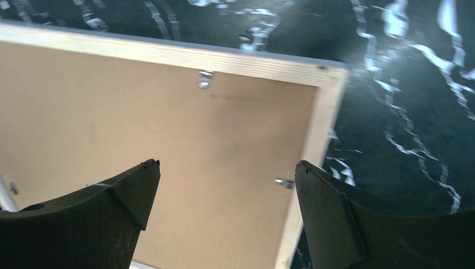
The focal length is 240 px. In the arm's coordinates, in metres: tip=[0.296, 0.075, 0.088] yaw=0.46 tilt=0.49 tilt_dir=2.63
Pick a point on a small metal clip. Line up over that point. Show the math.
Small metal clip: at (205, 74)
Going straight down, the gripper lands at: (251, 120)
Gap right in the image: about -0.040 m
Gap up in the image: about 0.039 m
Image right, in the arm's axes = (cos(yaw), sin(yaw)) = (cos(0.46), sin(0.46)) = (0.896, 0.444)
Image up, in the arm's axes = (-sin(yaw), cos(yaw)) = (-0.444, 0.896)
Move = gap right * image right + gap up * image up = -0.040 * (0.896, 0.444) + 0.039 * (-0.444, 0.896) = (-0.053, 0.017) m
New position = tip + move = (0.296, 0.075) + (-0.053, 0.017) = (0.243, 0.092) m
Length of the move = sqrt((-0.053)^2 + 0.017^2) = 0.056 m
Already lined up (within 0.02 m)? 0.056 >= 0.02, so no
